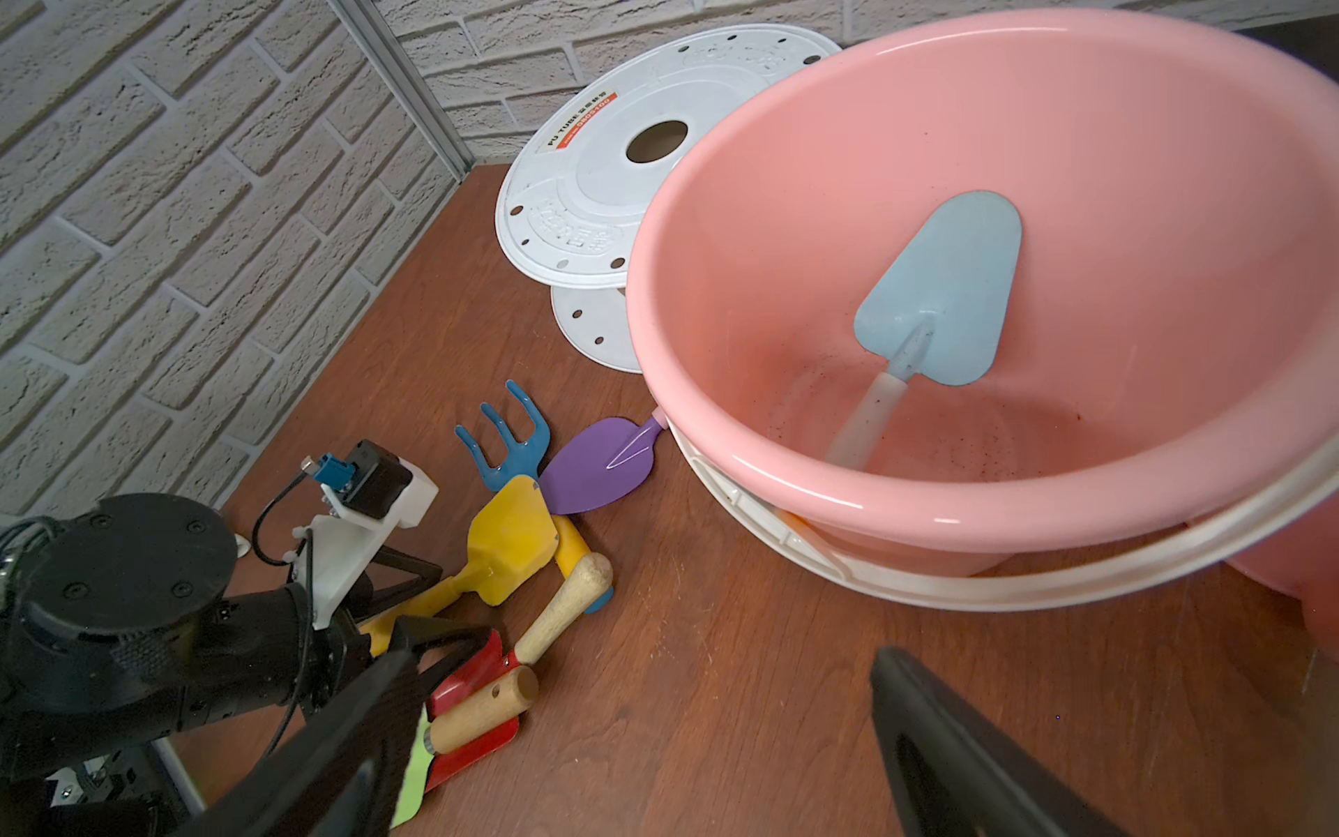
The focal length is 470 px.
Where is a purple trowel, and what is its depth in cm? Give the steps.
Location: (597, 469)
Endpoints: (588, 427), (624, 495)
Span in pixels = √((624 - 588)² + (495 - 427)²) = 77 px
Physical span ≈ 6.4 cm
Depth = focal length × physical span / span in pixels = 470 × 6.4 / 77 = 39.1 cm
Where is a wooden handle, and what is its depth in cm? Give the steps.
Location: (504, 699)
Endpoints: (427, 747), (536, 679)
Span in pixels = √((536 - 427)² + (747 - 679)²) = 128 px
Physical span ≈ 8.3 cm
Depth = focal length × physical span / span in pixels = 470 × 8.3 / 128 = 30.5 cm
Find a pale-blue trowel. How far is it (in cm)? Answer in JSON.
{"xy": [932, 312], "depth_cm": 25.4}
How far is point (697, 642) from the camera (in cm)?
29.0
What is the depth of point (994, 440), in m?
0.279
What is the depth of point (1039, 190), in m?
0.208
